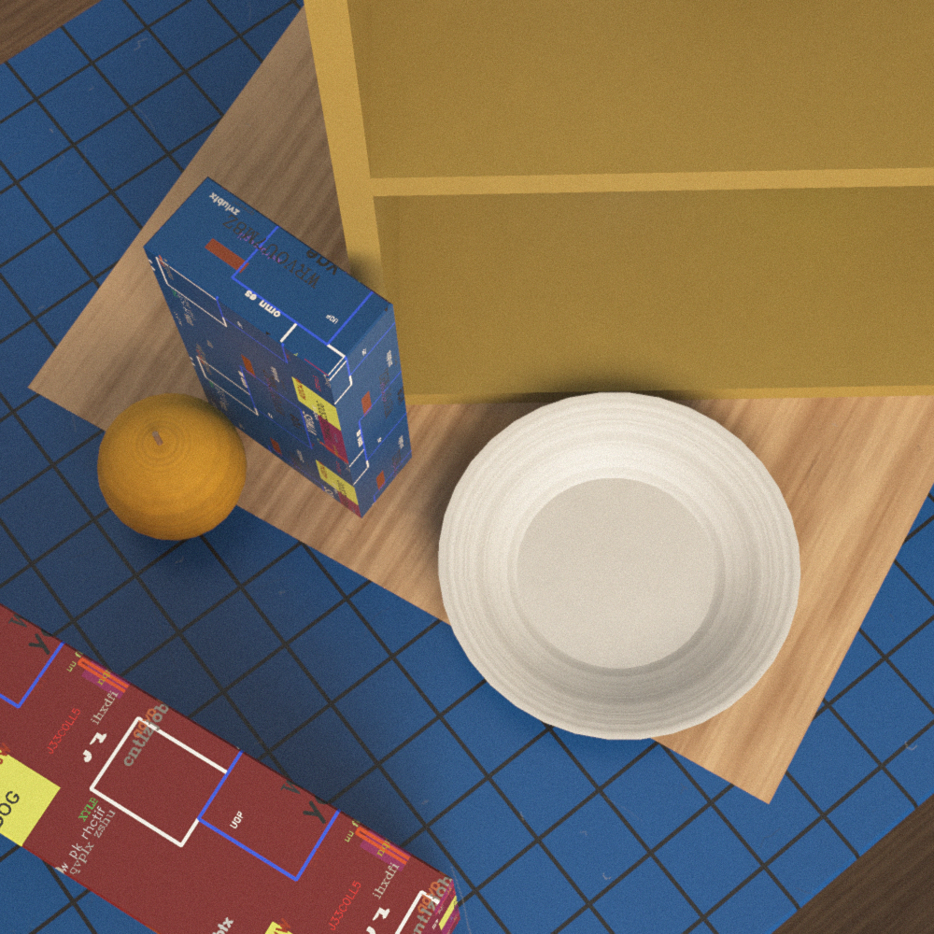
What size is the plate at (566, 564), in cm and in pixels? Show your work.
Actual size ≈ 15.3 cm
Opposite edges: (439, 561), (800, 571)
Size in pixels = √((800 - 439)² + (571 - 561)²) = 361 px
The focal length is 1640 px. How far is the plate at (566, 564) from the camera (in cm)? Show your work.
Depth = focal length · actual size / size in pixels = 1640 · 15.3 / 361 = 69.5 cm
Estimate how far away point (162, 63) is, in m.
0.811
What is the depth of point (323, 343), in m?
0.583
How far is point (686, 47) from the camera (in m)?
0.572
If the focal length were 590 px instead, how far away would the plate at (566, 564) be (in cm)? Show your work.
Depth = focal length · actual size / size in pixels = 590 · 15.3 / 361 = 25.0 cm
